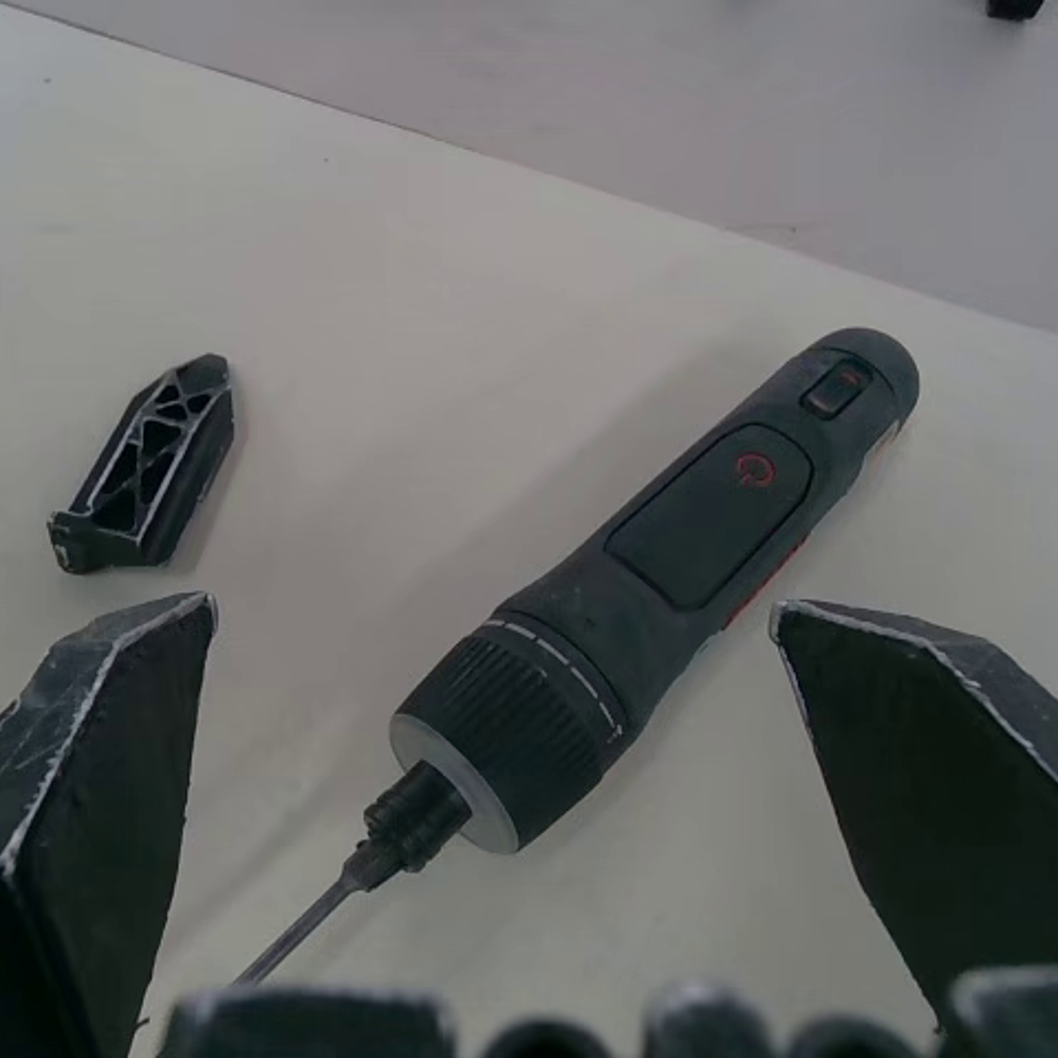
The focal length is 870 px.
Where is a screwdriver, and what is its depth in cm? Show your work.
Position in the image: (655, 598)
Endpoints: (504, 601), (640, 730)
Apparent size = sqrt((640 - 504)**2 + (730 - 601)**2) = 187 px
True size ~ 3.8 cm
Depth = focal length * true size / apparent size = 870 * 3.8 / 187 = 17.7 cm
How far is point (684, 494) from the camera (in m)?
0.20
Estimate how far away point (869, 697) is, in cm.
8.4
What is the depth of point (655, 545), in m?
0.19
